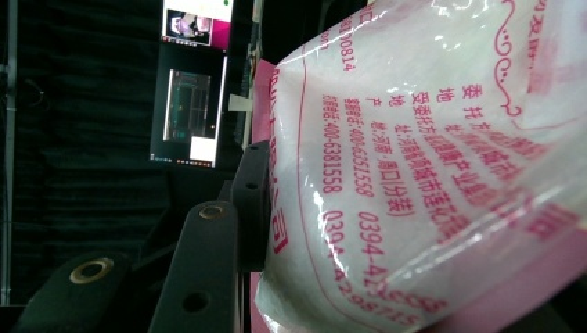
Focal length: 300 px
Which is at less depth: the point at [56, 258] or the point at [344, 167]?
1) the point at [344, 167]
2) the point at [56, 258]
1
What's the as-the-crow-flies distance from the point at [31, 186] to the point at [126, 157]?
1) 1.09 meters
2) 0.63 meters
2
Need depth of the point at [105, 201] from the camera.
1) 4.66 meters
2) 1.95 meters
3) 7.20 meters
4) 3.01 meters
2
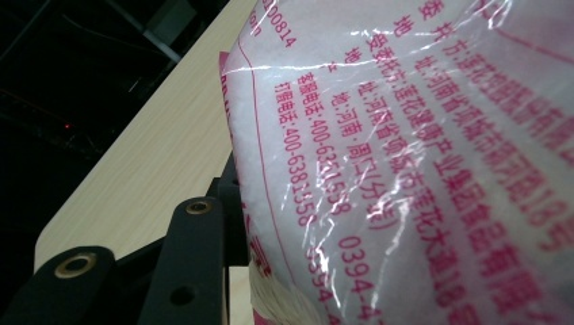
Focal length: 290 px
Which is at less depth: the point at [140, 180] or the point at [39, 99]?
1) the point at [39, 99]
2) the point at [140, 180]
2
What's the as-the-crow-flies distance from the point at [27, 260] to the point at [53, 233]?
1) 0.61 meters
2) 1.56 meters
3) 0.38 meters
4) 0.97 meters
4
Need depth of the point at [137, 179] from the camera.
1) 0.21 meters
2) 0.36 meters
2
